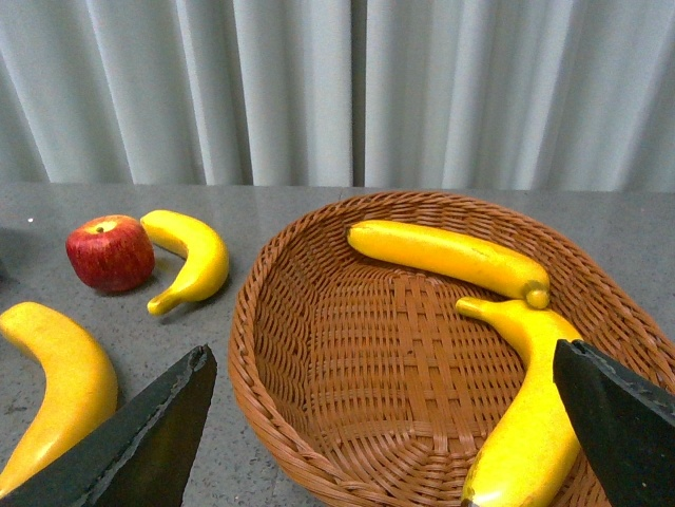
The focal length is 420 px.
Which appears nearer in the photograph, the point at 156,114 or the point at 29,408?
the point at 29,408

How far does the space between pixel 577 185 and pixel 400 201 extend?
38.0cm

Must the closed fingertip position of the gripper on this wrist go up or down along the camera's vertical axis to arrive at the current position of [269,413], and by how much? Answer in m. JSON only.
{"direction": "down", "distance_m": 0.048}

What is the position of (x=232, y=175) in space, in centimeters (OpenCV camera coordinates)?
(-16.4, -12.8, 65.3)

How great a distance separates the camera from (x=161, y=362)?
0.312 metres

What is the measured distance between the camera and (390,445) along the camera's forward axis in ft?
0.787

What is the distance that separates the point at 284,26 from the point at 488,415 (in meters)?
0.528

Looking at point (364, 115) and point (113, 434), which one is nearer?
point (113, 434)

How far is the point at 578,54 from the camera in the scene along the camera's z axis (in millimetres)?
545

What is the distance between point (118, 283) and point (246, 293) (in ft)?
0.552

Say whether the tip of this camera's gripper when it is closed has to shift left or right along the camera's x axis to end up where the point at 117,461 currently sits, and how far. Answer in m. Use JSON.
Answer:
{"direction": "left", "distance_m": 0.043}

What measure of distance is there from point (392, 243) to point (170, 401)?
1.027ft

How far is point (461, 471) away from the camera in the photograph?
0.225m

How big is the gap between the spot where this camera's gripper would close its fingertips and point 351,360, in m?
0.204

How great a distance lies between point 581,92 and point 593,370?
2.005ft

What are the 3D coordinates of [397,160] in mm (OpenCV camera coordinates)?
(89, -148, 631)

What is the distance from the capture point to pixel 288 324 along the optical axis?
1.008 feet

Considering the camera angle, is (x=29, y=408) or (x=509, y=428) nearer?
(x=509, y=428)

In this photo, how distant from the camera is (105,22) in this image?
53.9 cm

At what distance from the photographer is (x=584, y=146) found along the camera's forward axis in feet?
1.990

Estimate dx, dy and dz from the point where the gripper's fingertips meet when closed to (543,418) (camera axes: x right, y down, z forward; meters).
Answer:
(0.093, 0.056, 0.104)

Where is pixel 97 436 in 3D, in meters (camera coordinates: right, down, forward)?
(-0.040, 0.030, 0.070)

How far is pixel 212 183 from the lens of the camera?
2.122ft

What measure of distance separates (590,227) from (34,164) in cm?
82.6

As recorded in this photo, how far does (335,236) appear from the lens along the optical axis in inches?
15.61

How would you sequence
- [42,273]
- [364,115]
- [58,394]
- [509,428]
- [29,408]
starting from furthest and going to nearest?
[364,115], [42,273], [29,408], [58,394], [509,428]

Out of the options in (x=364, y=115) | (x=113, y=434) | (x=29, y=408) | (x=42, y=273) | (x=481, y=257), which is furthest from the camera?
(x=364, y=115)
